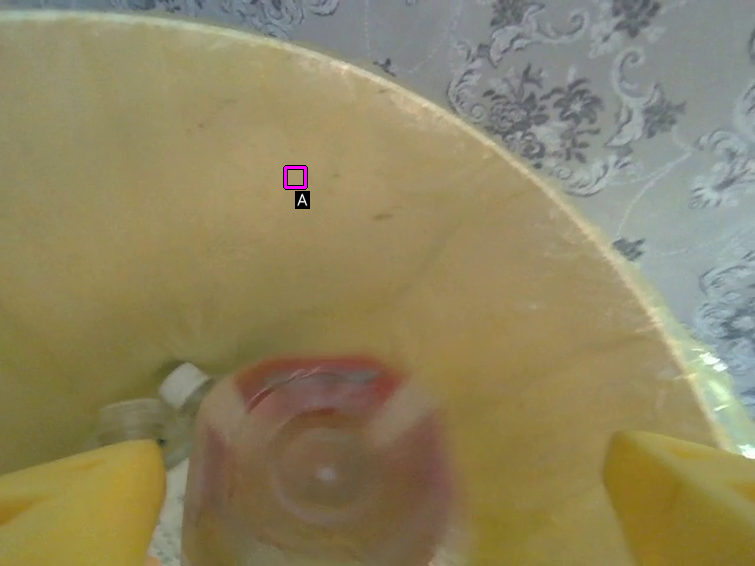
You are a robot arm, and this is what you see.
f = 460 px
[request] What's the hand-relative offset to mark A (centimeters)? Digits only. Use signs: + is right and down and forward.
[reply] -3, -4, +10
